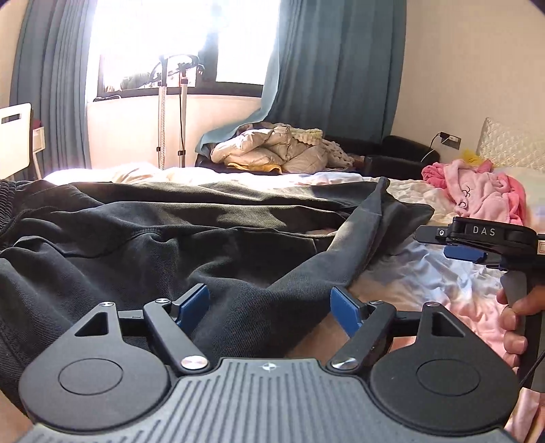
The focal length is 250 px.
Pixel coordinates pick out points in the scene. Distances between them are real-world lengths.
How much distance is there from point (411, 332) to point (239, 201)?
382mm

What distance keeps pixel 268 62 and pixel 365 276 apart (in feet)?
5.19

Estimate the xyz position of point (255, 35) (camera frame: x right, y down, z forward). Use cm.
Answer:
(-10.2, -140.8, 148.3)

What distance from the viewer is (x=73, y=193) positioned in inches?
12.22

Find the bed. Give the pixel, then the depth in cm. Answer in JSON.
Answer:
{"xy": [443, 273], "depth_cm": 36.2}

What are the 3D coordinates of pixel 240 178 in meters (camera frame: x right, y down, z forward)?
(-0.067, -0.118, 0.600)

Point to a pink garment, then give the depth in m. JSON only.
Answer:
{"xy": [484, 191], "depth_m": 0.676}

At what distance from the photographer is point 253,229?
1.077 feet

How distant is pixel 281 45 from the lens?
138.2 centimetres

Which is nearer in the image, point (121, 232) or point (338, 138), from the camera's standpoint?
point (121, 232)

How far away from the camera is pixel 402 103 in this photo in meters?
1.76

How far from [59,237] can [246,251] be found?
0.816ft

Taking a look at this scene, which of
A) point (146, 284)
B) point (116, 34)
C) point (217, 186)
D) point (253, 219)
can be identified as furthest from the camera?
point (116, 34)

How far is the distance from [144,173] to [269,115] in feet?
4.16

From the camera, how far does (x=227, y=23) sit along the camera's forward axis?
1391mm

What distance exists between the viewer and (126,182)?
0.46 meters

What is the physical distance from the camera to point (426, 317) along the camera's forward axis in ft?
0.25

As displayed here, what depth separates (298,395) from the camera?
0.05 metres

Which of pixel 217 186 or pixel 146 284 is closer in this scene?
pixel 146 284
